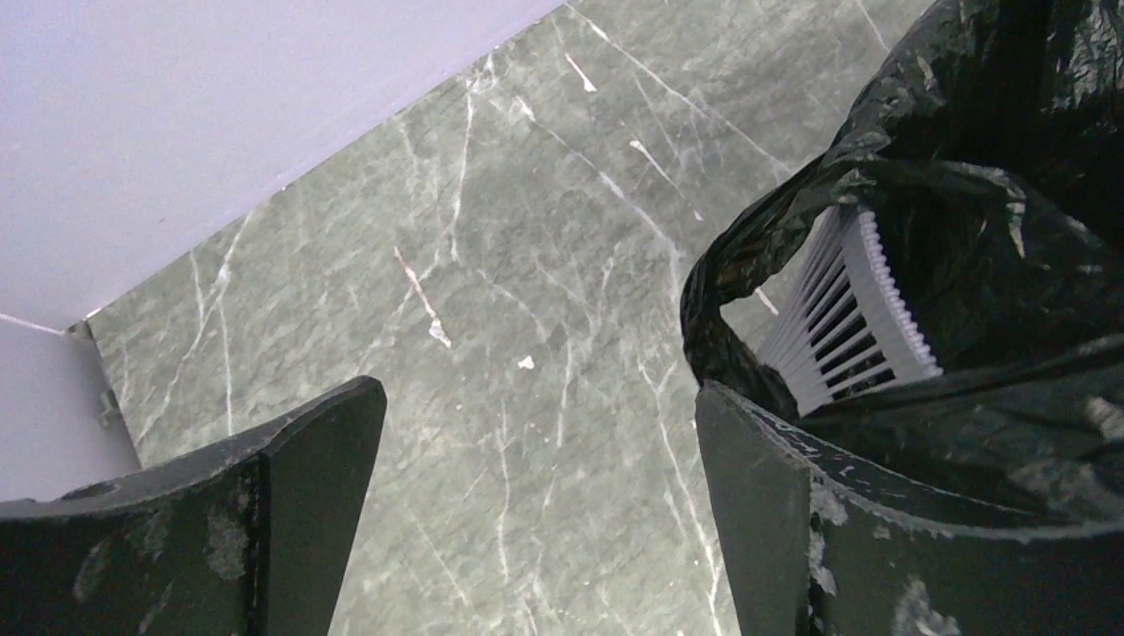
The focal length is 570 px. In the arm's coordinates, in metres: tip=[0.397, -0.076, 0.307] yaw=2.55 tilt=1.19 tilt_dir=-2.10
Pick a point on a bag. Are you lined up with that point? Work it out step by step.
Bag: at (977, 149)
Where the gripper would land if lowered vertically: (613, 460)
Error right in the image ≈ 0.129 m
Error up in the image ≈ 0.075 m
Image right, in the arm's axes = (cos(yaw), sin(yaw)) = (cos(2.55), sin(2.55)) = (-0.830, 0.558)
Image up, in the arm's axes = (-sin(yaw), cos(yaw)) = (-0.558, -0.830)
Move = error right · image right + error up · image up = 0.129 · (-0.830, 0.558) + 0.075 · (-0.558, -0.830) = (-0.149, 0.010) m
Goal = tip + move = (0.397, -0.076) + (-0.149, 0.010) = (0.248, -0.066) m
Length of the move = √((-0.149)² + 0.010²) = 0.149 m
Lined up (within 0.02 m)? 0.149 ≥ 0.02, so no
